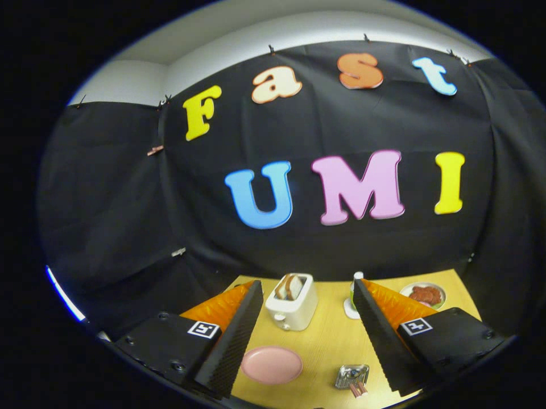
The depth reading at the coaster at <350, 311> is 539 millimetres.
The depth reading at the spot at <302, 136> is 663 millimetres.
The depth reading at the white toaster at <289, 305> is 497 millimetres.
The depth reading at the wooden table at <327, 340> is 433 millimetres.
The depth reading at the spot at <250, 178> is 793 millimetres.
